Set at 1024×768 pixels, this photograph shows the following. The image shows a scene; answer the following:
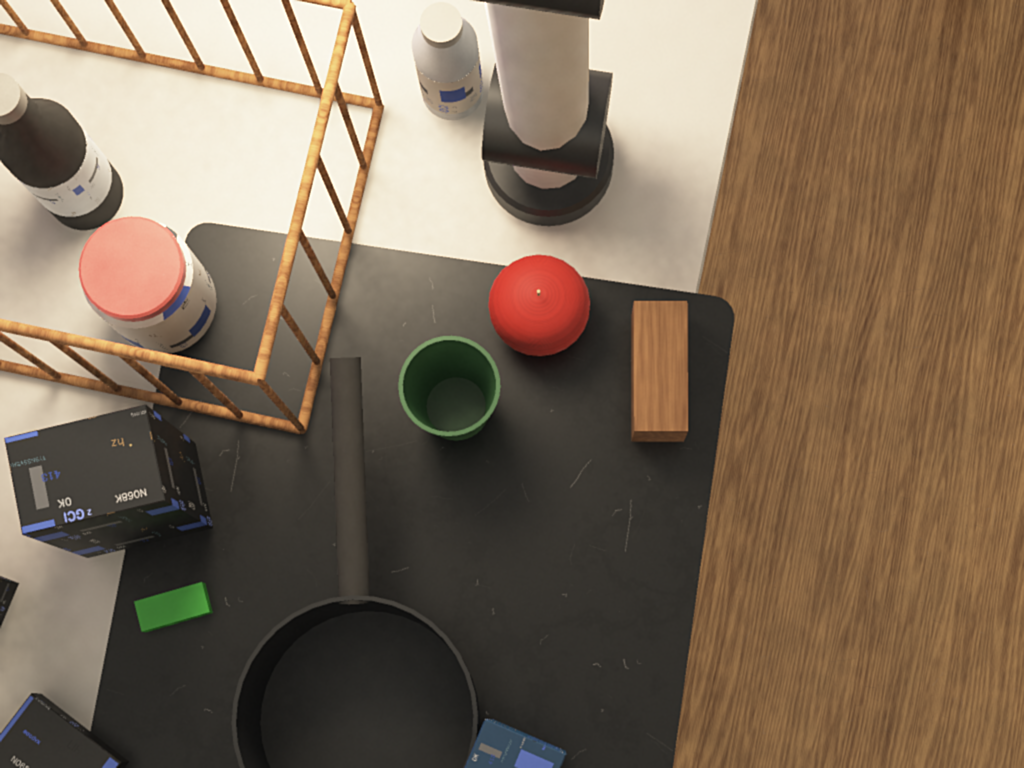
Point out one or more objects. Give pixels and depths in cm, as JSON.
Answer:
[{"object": "block", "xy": [173, 607], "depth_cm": 137.7}, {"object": "jar", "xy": [147, 284], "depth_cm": 131.3}]

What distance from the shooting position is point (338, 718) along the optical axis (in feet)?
4.49

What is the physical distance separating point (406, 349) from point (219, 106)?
0.25 m

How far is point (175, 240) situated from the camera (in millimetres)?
1319

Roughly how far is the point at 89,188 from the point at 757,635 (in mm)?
972

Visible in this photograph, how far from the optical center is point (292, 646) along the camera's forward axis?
1.38 m

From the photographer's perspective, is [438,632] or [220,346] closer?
[438,632]

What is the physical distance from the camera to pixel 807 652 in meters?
2.02

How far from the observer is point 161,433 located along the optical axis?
1.27 meters

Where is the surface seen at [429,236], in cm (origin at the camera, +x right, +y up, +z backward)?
(-6.4, 11.4, -143.8)

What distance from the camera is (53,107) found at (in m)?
1.30

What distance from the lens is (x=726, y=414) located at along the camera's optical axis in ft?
6.80

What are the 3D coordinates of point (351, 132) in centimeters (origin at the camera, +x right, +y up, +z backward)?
(-11.7, 18.3, -134.8)

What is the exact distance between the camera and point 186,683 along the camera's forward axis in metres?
1.38

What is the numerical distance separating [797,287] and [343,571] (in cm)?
94.6

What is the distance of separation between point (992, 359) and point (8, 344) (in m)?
1.19

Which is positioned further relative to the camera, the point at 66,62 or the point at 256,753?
the point at 66,62

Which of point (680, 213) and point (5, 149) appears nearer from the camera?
point (5, 149)
